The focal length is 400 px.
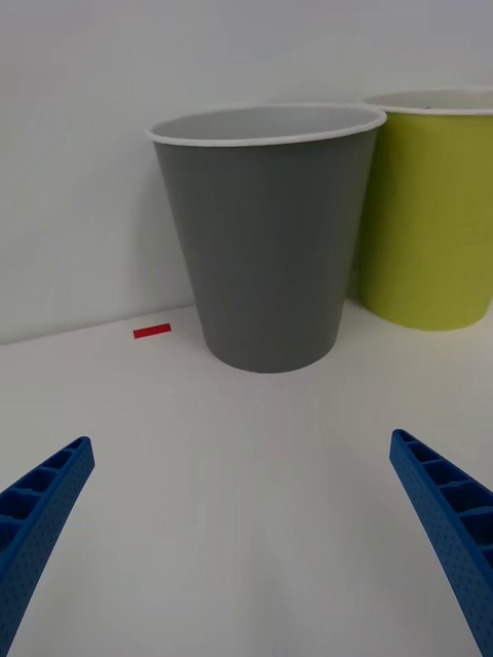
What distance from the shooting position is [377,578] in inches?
9.73

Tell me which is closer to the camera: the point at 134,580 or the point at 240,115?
the point at 134,580

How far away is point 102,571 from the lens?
0.862 ft

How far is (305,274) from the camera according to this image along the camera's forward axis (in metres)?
0.35

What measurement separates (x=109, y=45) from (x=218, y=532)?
437 millimetres

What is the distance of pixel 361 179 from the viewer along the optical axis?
326mm

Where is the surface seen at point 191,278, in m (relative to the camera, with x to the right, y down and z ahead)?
(-0.053, -0.052, 0.404)

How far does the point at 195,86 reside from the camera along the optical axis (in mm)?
418

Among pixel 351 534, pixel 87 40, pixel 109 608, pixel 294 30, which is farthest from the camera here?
pixel 294 30

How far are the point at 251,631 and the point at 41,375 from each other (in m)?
0.34

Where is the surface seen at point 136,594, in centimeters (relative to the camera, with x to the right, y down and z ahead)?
(-6.8, 16.5, 24.9)

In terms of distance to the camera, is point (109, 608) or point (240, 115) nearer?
point (109, 608)

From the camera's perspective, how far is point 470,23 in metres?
0.46

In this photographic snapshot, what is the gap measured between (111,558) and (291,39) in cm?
50.4

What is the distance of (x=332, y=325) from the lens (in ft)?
1.38

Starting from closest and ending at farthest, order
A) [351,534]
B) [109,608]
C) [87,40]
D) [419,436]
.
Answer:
[109,608]
[351,534]
[419,436]
[87,40]

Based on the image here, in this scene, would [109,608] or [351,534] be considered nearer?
[109,608]

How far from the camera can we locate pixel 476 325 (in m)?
0.47

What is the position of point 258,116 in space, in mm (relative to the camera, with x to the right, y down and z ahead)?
(15, -233, 437)

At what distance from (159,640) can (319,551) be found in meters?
0.11

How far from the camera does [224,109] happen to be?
0.43 meters

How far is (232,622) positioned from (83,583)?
0.327ft

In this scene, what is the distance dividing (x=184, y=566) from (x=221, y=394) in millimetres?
165
